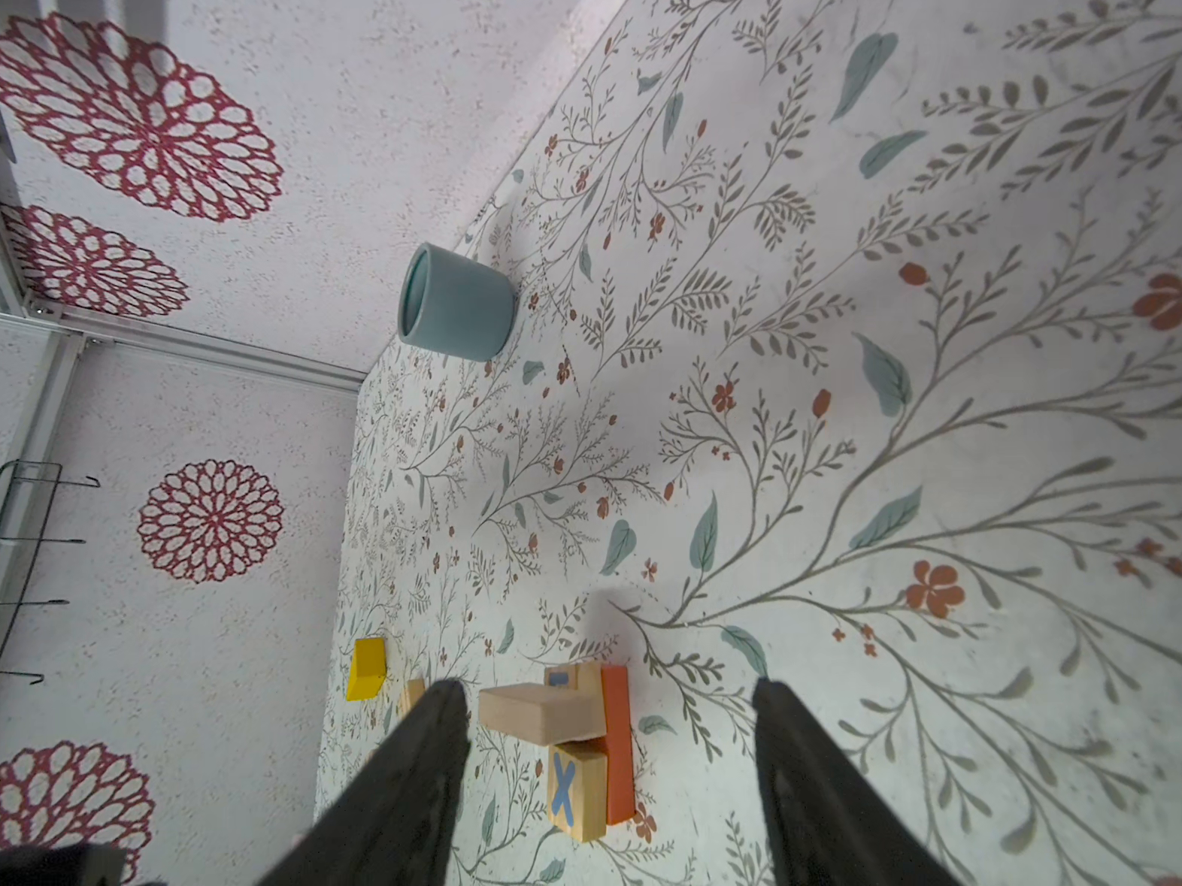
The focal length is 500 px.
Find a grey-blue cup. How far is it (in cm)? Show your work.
Pixel: (456, 298)
Endpoints: (442, 352), (471, 260)
Span in pixels = sqrt((471 - 442)**2 + (352 - 260)**2) = 96 px
Physical span ~ 7.2 cm
Distance from the camera = focal length * physical span / span in pixels = 500 * 7.2 / 96 = 37.5 cm
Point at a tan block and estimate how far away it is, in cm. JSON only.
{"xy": [577, 775], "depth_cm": 22.3}
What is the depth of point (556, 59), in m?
0.441
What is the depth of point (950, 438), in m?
0.156
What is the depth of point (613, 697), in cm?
24.1
